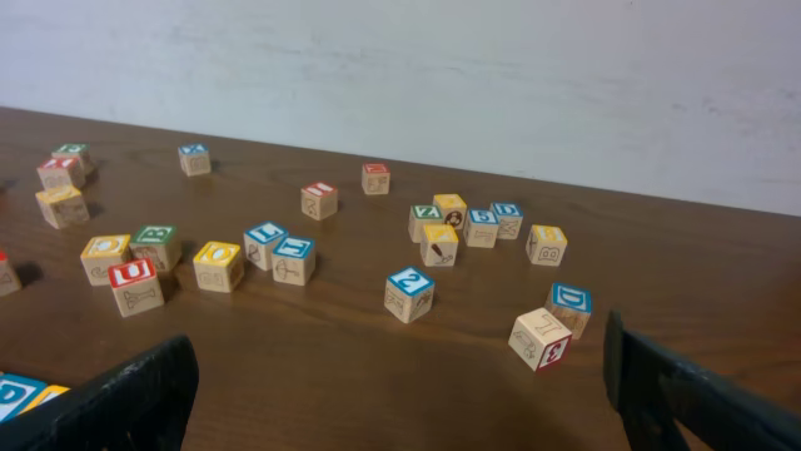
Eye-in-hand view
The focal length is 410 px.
### Which direction, left or right, aligns the end effector with the ball-picture cube near [293, 252]?
Left

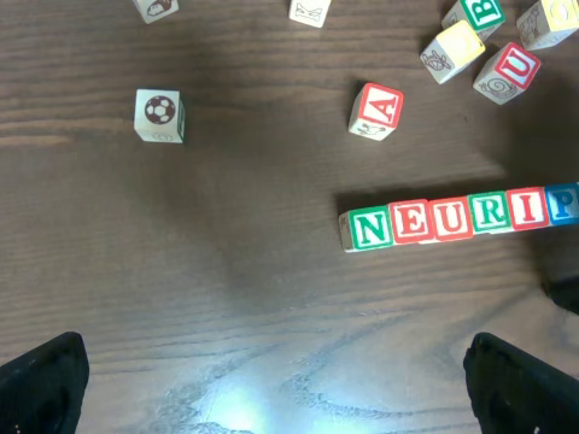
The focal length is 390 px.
### Which direction, left or right, aligns the end effector with the cube near [158, 119]?
Left

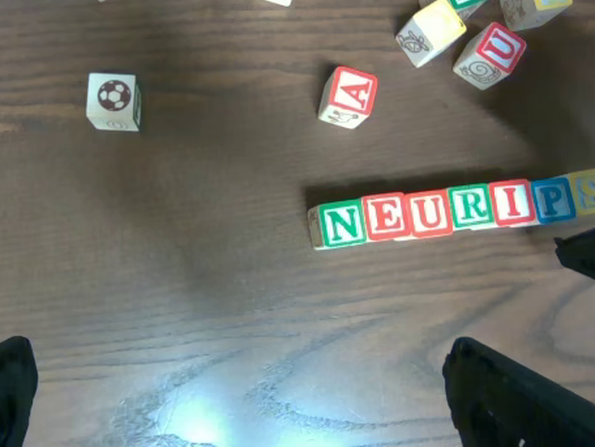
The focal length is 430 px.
### Which direction, left or right, aligns the end effector with the cube near [435, 28]?
Right

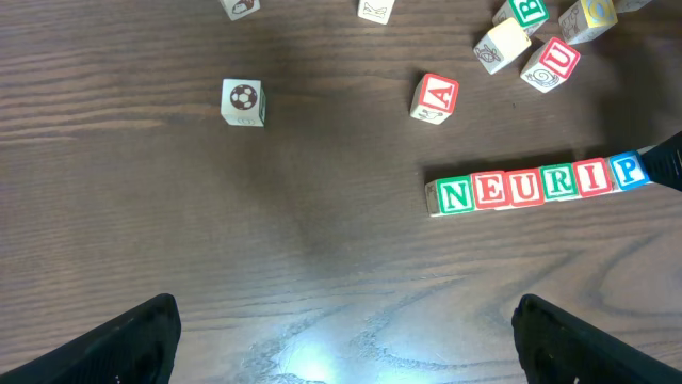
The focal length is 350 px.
### Which direction, left or right, aligns the end effector with the cube near [505, 42]?
Right

